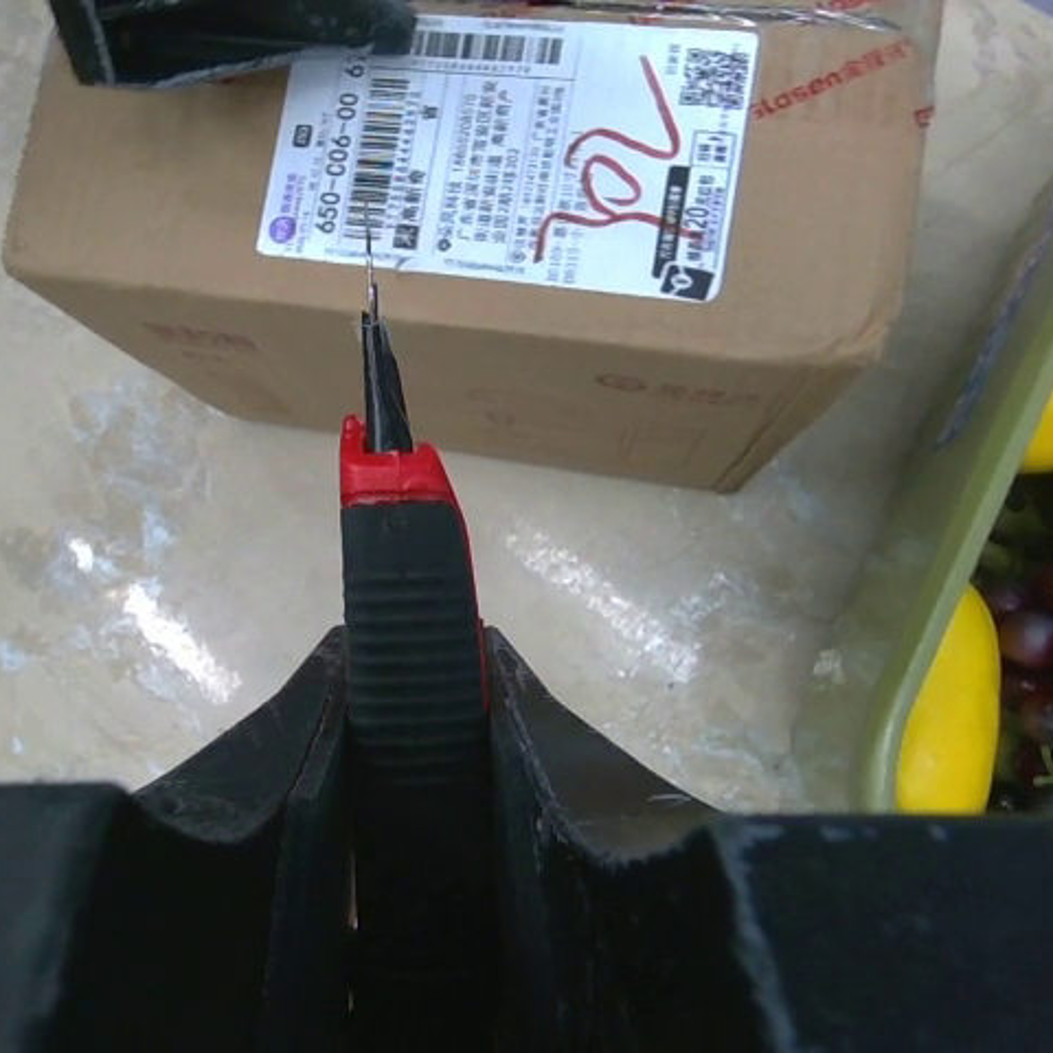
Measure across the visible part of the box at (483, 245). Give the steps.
True size ≈ 25.6 cm
Opposite edges: (5, 245), (909, 245)
Size in pixels = 909 − 5 = 904 px
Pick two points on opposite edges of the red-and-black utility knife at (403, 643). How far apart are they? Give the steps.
True size ≈ 1.7 cm
Opposite edges: (348, 645), (482, 642)
Size in pixels = √((482 − 348)² + (645 − 642)²) = 134 px
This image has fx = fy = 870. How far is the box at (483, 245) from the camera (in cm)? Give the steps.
Depth = focal length × true size / size in pixels = 870 × 25.6 / 904 = 24.6 cm
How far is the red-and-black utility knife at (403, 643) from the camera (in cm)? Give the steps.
Depth = focal length × true size / size in pixels = 870 × 1.7 / 134 = 11.0 cm
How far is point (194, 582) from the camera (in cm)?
43.7
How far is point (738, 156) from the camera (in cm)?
22.6
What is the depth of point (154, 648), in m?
0.437
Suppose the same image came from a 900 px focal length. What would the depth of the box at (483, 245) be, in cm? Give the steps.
Depth = focal length × true size / size in pixels = 900 × 25.6 / 904 = 25.5 cm
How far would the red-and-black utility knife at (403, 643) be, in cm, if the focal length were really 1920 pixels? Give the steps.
Depth = focal length × true size / size in pixels = 1920 × 1.7 / 134 = 24.4 cm
